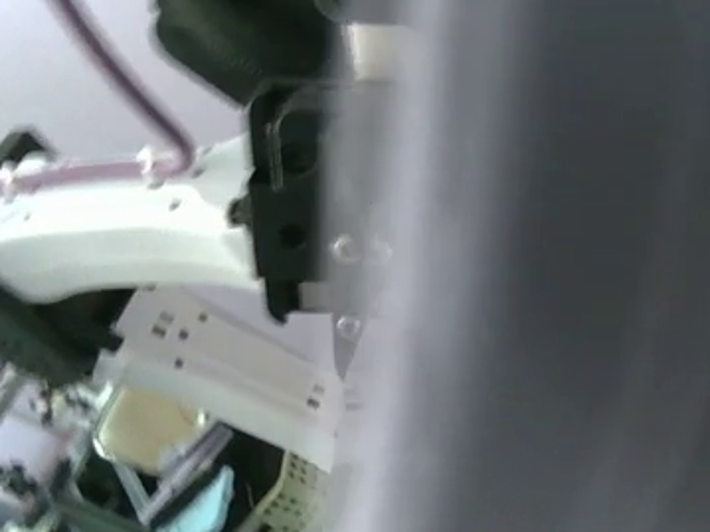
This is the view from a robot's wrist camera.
Looking through the camera, point (190, 475) is about 899 mm away.
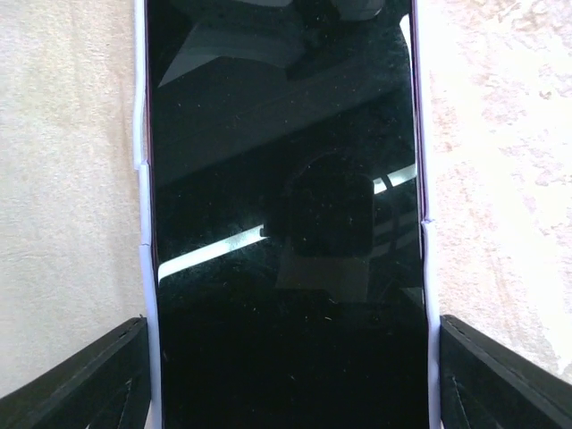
Looking through the camera, point (29, 112) is about 108 mm away.
